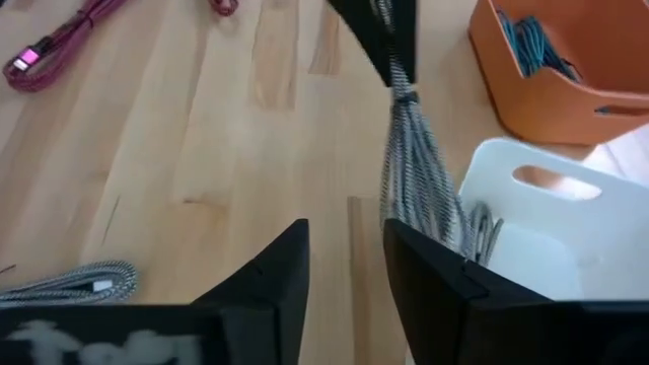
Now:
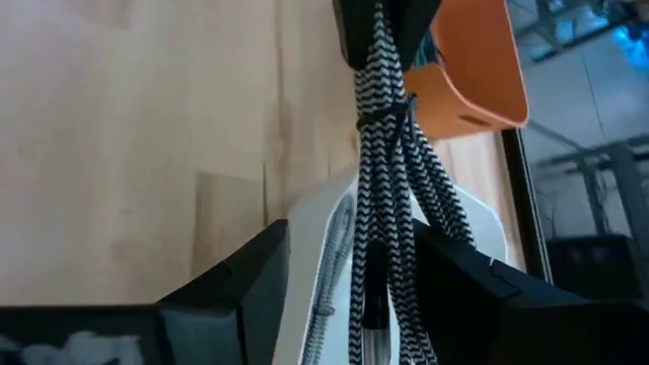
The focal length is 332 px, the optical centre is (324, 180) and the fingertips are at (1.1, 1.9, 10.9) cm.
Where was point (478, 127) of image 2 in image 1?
[634, 117]
